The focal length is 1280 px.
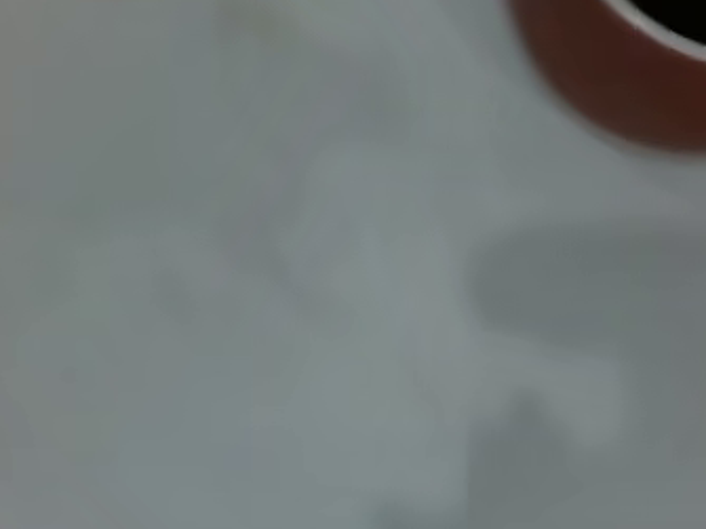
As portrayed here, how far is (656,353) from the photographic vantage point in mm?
326

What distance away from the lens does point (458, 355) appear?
330mm

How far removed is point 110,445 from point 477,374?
98 millimetres

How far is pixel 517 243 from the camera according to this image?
0.330 meters

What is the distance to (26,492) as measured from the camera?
0.336m

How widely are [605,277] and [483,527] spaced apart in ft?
0.234

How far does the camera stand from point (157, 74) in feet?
1.106

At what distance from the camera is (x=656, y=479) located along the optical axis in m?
0.325

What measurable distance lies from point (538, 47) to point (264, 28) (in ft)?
0.233

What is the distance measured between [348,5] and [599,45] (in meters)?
0.083

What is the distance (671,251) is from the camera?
1.074 feet

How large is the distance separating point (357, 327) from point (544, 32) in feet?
0.286

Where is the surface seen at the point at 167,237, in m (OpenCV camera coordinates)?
(-0.049, -0.007, 0.336)

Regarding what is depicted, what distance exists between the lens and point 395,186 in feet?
1.091

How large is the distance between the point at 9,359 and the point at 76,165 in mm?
54

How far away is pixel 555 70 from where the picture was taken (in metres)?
0.316

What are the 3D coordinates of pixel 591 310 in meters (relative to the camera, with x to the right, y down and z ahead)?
(0.061, 0.012, 0.328)

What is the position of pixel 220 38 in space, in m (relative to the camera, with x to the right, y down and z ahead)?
(-0.035, -0.059, 0.337)
